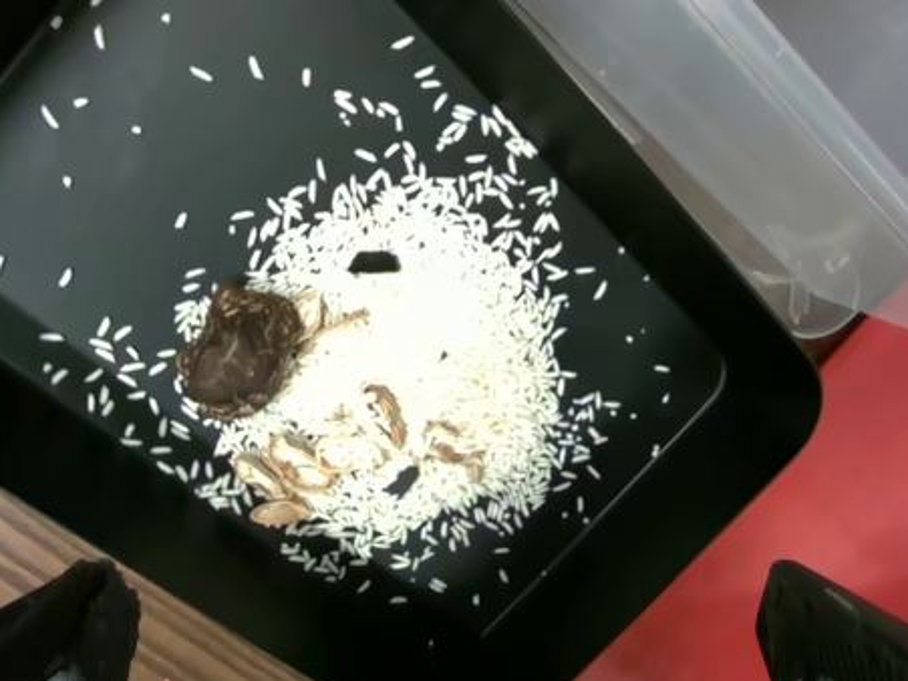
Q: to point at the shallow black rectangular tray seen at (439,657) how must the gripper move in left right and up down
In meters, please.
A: left by 0.003 metres, down by 0.148 metres
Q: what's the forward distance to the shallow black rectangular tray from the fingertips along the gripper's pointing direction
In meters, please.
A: roughly 0.112 metres
